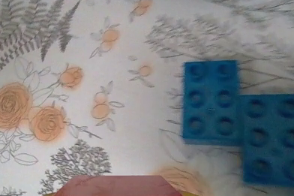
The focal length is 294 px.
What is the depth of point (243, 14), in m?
0.199
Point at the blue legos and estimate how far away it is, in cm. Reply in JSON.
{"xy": [277, 137], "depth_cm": 14.9}
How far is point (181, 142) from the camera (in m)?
0.184
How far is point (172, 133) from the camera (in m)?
0.187
